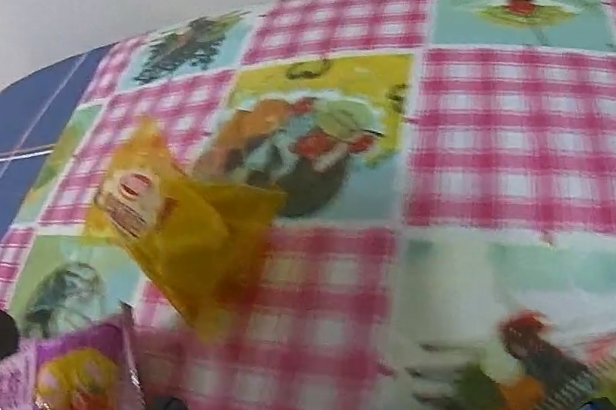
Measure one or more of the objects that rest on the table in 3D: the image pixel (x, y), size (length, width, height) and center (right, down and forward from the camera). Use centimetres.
- yellow snack bag: [199, 243]; [8.8, 6.1, 5.1]; [-6.0, 0.6, 20.3] cm

